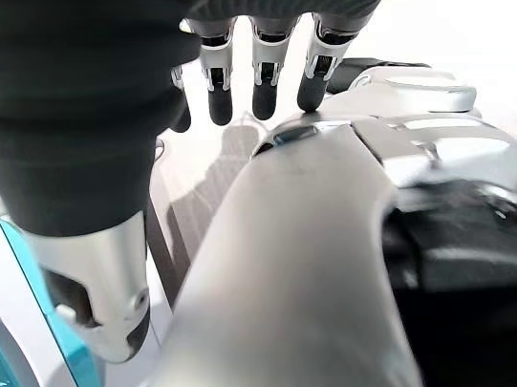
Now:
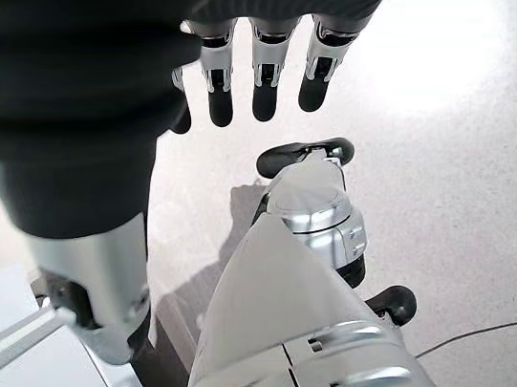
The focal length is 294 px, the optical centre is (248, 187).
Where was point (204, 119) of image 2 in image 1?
out of view
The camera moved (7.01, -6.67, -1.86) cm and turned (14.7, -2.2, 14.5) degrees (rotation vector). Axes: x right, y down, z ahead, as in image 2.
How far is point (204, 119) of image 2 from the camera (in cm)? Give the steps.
Match in image 1: out of view, so can't triangulate
Depth by eye ~ 75.5 cm
